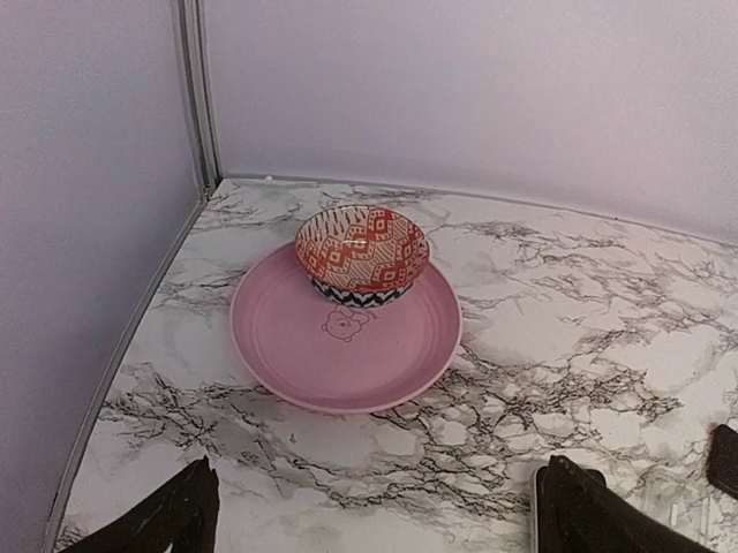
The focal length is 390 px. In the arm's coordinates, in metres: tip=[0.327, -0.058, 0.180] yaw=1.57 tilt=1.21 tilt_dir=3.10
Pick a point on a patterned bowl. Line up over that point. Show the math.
Patterned bowl: at (362, 254)
Where the gripper would land: (356, 549)
Offset right in the picture ≈ -0.001 m
Offset up in the picture ≈ 0.268 m
Picture right, in the arm's axes = (cos(yaw), sin(yaw)) = (cos(1.57), sin(1.57)) = (0.001, 1.000)
Picture up, in the arm's axes = (-sin(yaw), cos(yaw)) = (-1.000, 0.001)
Move = offset right × picture right + offset up × picture up = -0.001 × (0.001, 1.000) + 0.268 × (-1.000, 0.001) = (-0.268, -0.001) m
Target = tip + move = (0.327, -0.058) + (-0.268, -0.001) = (0.059, -0.059) m
Length of the move = √((-0.268)² + (-0.001)²) = 0.268 m
Lined up already (within 0.02 m)? 0.268 ≥ 0.02, so no
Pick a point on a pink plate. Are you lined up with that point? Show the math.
Pink plate: at (331, 357)
Where the gripper would land: (356, 549)
Offset right in the picture ≈ -0.024 m
Offset up in the picture ≈ 0.154 m
Picture right, in the arm's axes = (cos(yaw), sin(yaw)) = (cos(1.57), sin(1.57)) = (0.001, 1.000)
Picture up, in the arm's axes = (-sin(yaw), cos(yaw)) = (-1.000, 0.001)
Move = offset right × picture right + offset up × picture up = -0.024 × (0.001, 1.000) + 0.154 × (-1.000, 0.001) = (-0.154, -0.024) m
Target = tip + move = (0.327, -0.058) + (-0.154, -0.024) = (0.173, -0.082) m
Length of the move = √((-0.154)² + (-0.024)²) = 0.156 m
Lined up (within 0.02 m)? 0.156 ≥ 0.02, so no
